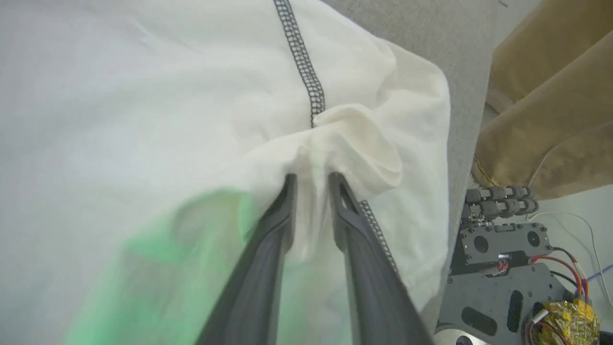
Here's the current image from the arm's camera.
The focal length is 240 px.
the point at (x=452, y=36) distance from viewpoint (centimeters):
18.6
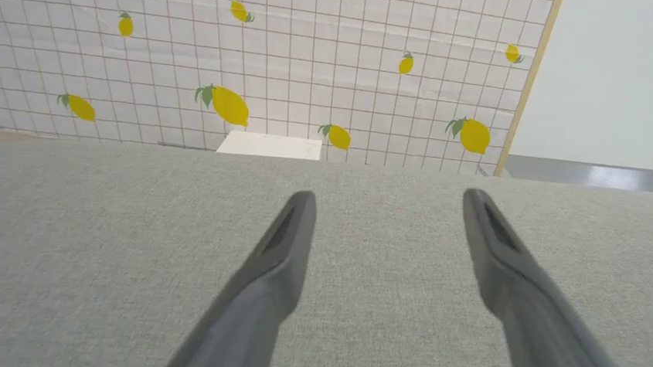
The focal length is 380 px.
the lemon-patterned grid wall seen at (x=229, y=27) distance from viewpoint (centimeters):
81.8
